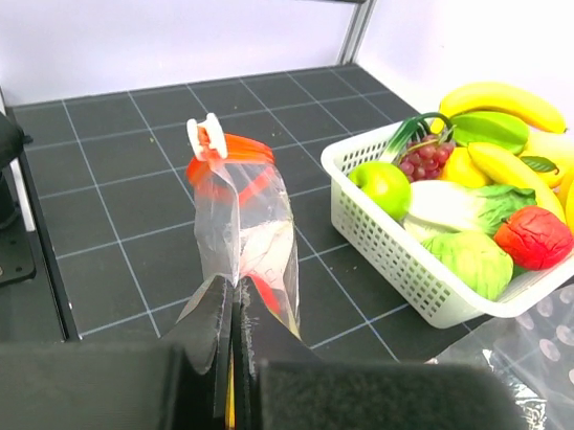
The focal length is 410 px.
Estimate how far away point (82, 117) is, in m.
0.63
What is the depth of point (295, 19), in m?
0.81
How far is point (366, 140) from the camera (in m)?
0.51
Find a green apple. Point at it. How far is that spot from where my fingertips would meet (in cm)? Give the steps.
Where the fingertips would meet: at (232, 287), depth ≈ 14.9 cm
Green apple: at (381, 180), depth ≈ 46.6 cm
Forward = object depth - fingertip depth = 46.6 - 14.9 = 31.7 cm
Right of the fingertips ≈ 16.4 cm
Down from the fingertips ≈ -8.4 cm
Straight-line distance = √(forward² + right² + down²) = √(31.7² + 16.4² + (-8.4)²) = 36.7 cm
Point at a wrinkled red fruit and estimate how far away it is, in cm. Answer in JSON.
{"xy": [533, 235], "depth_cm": 41.6}
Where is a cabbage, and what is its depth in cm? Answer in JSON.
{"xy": [470, 253], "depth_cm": 40.9}
